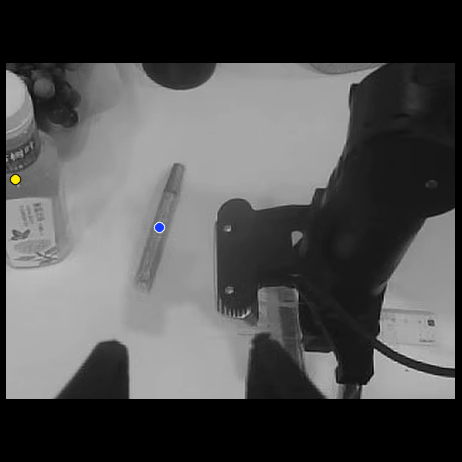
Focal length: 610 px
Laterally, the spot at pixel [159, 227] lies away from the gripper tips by 2.2 cm to the left.
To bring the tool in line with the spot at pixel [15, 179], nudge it left.
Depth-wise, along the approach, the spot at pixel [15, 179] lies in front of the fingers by 28.7 cm.
